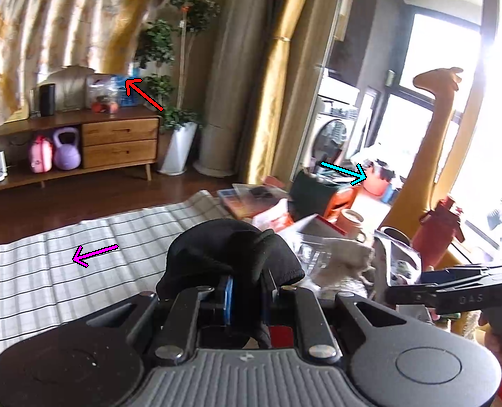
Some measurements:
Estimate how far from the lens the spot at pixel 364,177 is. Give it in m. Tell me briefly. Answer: Around 2.71 metres.
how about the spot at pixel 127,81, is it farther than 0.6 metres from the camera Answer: Yes.
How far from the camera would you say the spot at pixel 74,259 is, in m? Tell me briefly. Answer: About 0.44 metres from the camera.
